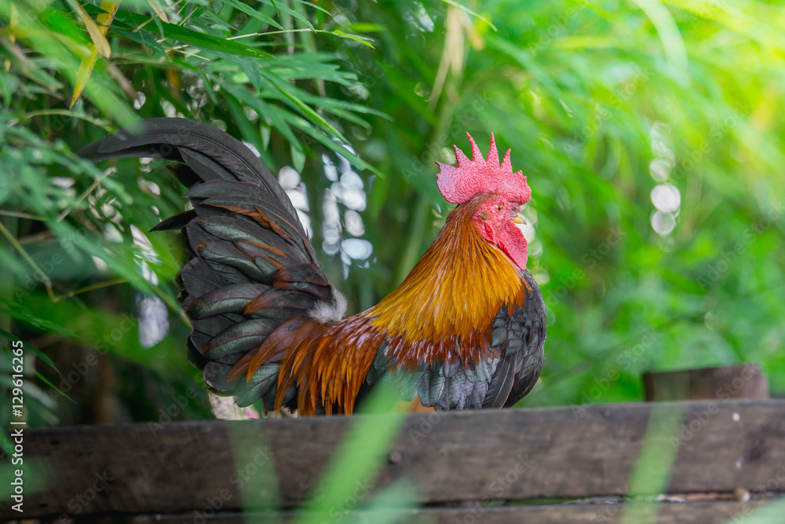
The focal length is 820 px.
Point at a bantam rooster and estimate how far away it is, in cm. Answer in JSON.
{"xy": [298, 306], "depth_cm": 68.0}
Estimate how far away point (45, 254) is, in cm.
76.0
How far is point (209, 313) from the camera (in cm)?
63.1
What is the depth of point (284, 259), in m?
0.67
